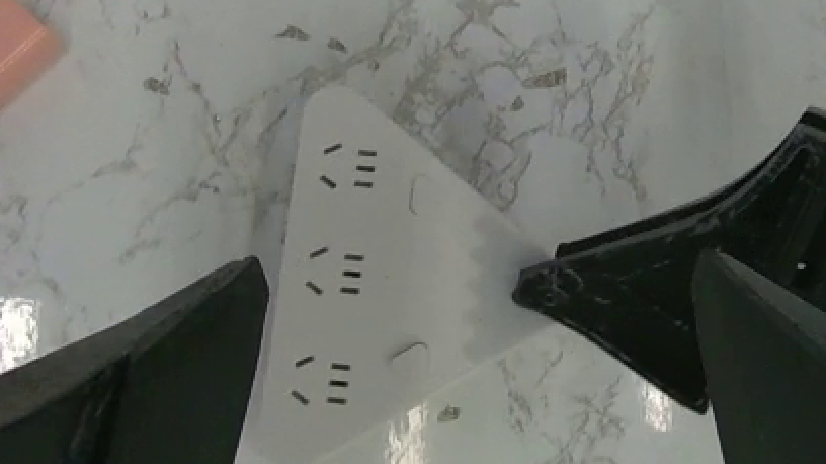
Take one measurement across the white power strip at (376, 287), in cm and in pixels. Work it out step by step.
Real size: about 9.8 cm
Opposite edges: (283, 271), (534, 314)
Size in the image = sqrt((534 - 283)^2 + (314 - 271)^2) = 255 px
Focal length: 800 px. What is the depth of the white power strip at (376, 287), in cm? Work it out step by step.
Depth = focal length * real size / size in the image = 800 * 9.8 / 255 = 30.7 cm
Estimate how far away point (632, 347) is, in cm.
28.1
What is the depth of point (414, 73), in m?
0.373
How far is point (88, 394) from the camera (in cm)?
8.5
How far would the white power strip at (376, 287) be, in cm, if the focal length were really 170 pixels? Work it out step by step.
Depth = focal length * real size / size in the image = 170 * 9.8 / 255 = 6.5 cm
